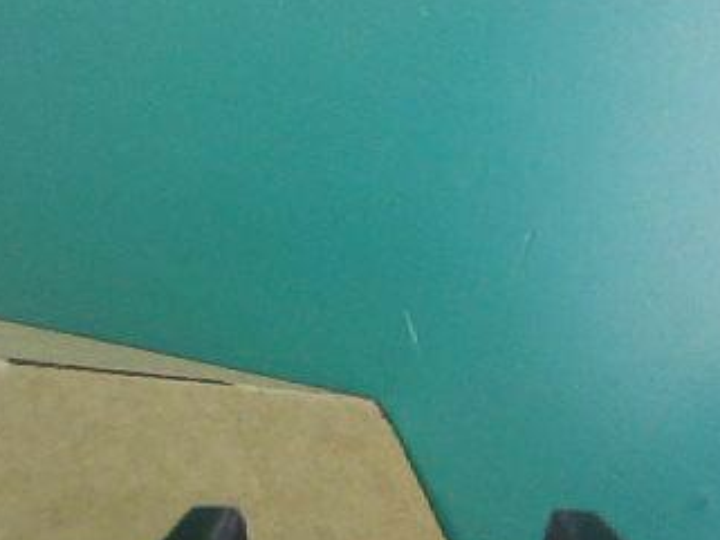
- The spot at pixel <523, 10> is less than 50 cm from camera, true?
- Yes
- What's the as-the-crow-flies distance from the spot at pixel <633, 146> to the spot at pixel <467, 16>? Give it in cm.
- About 5.0 cm
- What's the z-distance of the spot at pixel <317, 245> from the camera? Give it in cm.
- About 27.5 cm
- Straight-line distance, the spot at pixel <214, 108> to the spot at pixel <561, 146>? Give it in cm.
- About 9.5 cm
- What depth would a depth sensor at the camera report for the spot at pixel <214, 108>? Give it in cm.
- About 29.0 cm
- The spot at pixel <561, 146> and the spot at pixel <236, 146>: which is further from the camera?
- The spot at pixel <236, 146>
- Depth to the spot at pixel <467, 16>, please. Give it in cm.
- About 25.8 cm
